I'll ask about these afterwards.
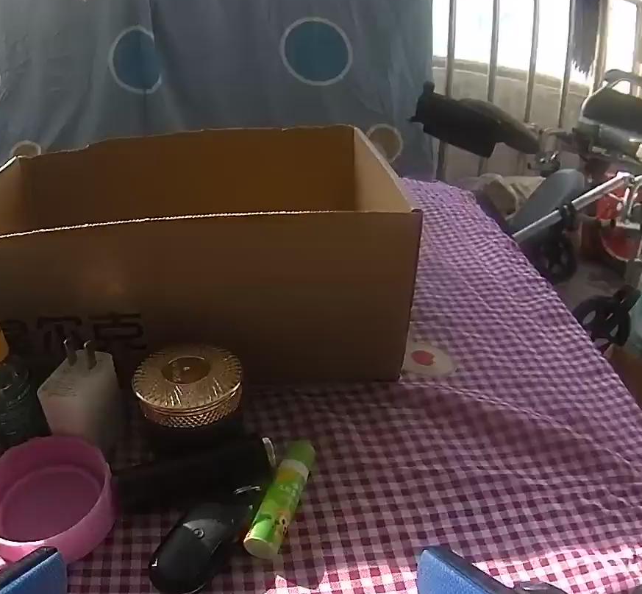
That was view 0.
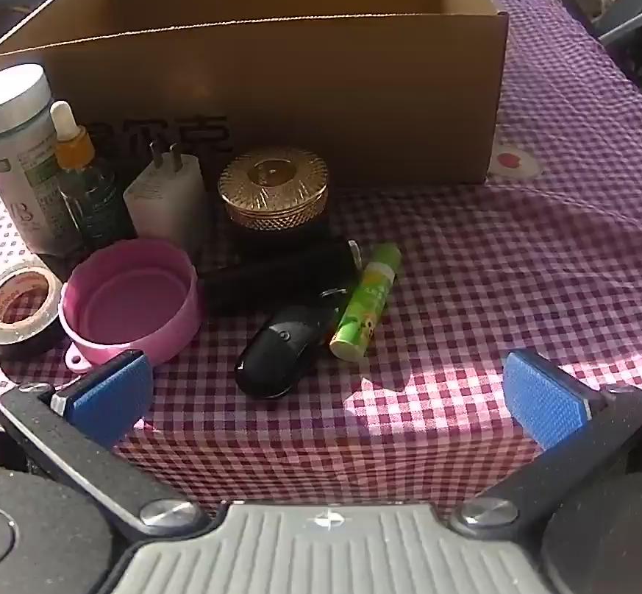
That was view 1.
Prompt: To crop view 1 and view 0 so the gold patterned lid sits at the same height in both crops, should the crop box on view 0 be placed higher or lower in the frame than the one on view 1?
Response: lower

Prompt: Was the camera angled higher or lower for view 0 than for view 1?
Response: higher

